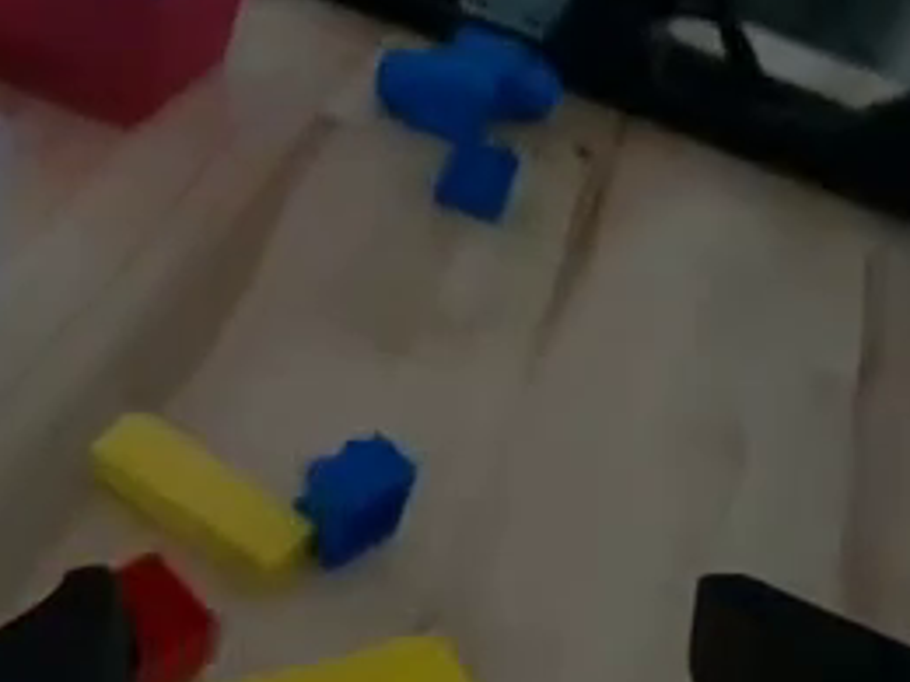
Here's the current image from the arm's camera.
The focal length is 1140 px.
Suppose a robot labels objects in order along a horizontal pass, and the blue block near (355, 491) gets a later label than the small red block near (162, 627). Did it start at the right or left?
=> Left
If this photo were rotated 180 degrees, which would then sit nearer the bottom edge, the small red block near (162, 627) or the blue block near (355, 491)?
=> The blue block
A horizontal line sweeps up the photo from the bottom edge. Which of the blue block near (355, 491) or the small red block near (162, 627) does it touch first?
=> The small red block
A tight bounding box around the small red block near (162, 627) must grow to also include the blue block near (355, 491). Which side edge has to be pushed outward, the left or right one?
=> Right
